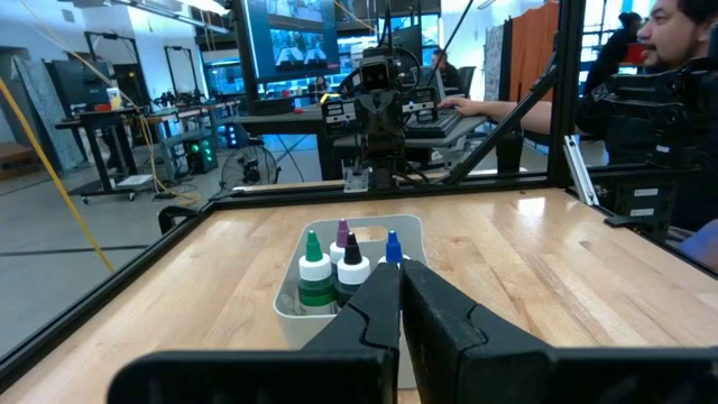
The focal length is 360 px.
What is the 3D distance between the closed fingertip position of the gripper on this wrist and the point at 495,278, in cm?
38.0

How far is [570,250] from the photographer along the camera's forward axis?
0.496 meters

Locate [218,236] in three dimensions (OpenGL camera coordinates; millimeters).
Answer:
(-259, -54, -654)

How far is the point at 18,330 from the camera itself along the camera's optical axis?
6.023 ft

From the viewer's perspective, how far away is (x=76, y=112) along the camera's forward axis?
379.9cm

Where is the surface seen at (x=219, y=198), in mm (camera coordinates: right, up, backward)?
(-321, 18, -817)

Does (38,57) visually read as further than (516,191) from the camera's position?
Yes

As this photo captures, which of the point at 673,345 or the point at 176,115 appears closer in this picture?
the point at 673,345

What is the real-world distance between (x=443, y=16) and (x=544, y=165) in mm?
4166

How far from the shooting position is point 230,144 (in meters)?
5.317

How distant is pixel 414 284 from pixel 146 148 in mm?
5611

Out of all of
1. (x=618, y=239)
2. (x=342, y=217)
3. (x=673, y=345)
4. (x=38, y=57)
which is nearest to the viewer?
(x=673, y=345)

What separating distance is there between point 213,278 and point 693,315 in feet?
1.828

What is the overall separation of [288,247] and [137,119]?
4.432 metres

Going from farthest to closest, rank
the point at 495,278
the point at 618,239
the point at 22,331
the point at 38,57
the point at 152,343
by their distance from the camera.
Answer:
1. the point at 38,57
2. the point at 22,331
3. the point at 618,239
4. the point at 495,278
5. the point at 152,343

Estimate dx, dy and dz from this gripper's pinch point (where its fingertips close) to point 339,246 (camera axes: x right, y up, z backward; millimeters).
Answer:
(-31, -17, -222)

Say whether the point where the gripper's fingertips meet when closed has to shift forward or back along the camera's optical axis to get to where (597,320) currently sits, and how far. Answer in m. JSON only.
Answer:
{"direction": "forward", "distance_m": 0.250}

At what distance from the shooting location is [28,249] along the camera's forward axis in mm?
2875

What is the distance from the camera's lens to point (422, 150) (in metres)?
1.062

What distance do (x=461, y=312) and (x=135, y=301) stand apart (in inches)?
20.41

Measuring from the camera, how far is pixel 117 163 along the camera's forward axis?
451.0cm

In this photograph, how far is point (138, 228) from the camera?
315.6 cm

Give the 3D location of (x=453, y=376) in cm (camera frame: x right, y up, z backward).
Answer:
(1.6, -3.0, -6.3)

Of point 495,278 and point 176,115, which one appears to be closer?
point 495,278

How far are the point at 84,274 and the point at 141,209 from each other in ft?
4.644

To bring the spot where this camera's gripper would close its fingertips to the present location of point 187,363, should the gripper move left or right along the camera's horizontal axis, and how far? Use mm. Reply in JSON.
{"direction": "left", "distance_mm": 27}

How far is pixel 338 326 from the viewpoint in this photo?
6.7cm
